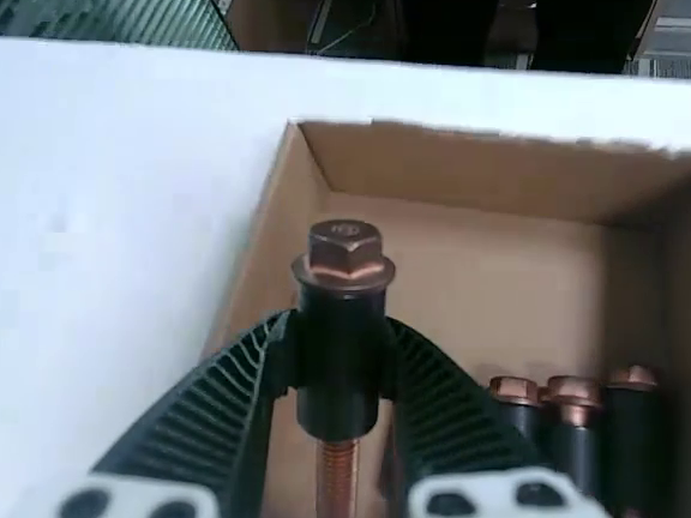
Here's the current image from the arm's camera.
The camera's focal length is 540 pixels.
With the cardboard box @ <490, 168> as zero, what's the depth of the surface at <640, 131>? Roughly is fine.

3 cm

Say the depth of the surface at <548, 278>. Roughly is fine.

21 cm

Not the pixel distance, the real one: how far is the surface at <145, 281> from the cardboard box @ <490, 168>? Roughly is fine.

16 cm

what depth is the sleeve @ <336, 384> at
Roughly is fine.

13 cm

